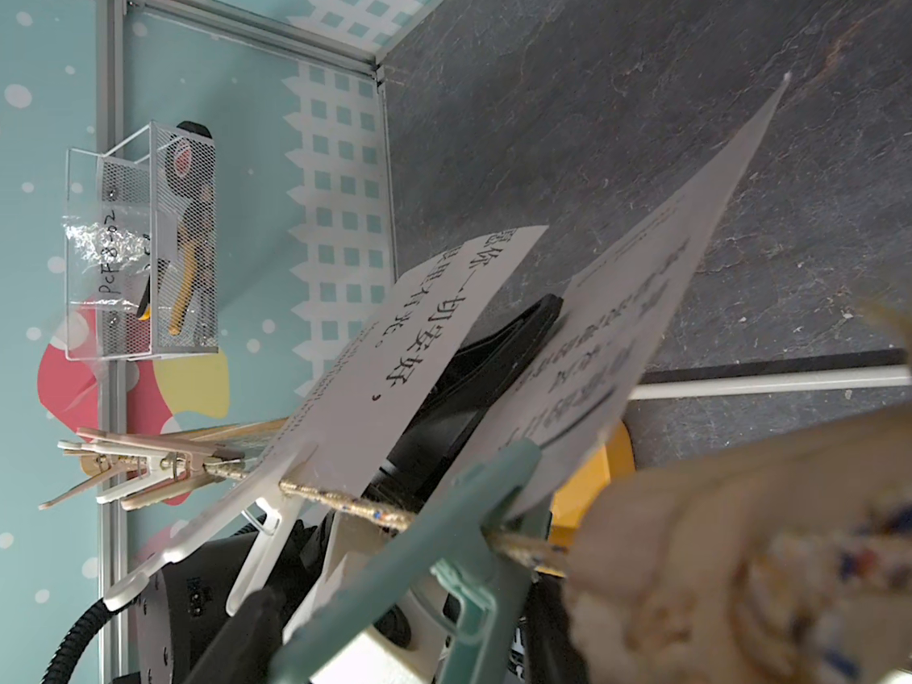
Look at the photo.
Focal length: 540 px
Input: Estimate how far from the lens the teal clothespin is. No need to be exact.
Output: About 9 cm
